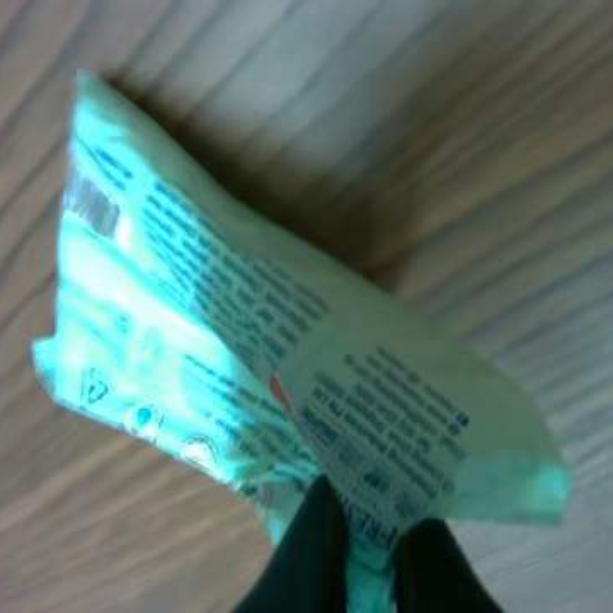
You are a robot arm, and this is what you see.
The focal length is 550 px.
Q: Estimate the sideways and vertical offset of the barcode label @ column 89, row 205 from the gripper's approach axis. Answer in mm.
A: left: 68 millimeters and up: 40 millimeters
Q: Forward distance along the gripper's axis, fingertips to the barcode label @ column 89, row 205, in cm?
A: 5.1 centimeters
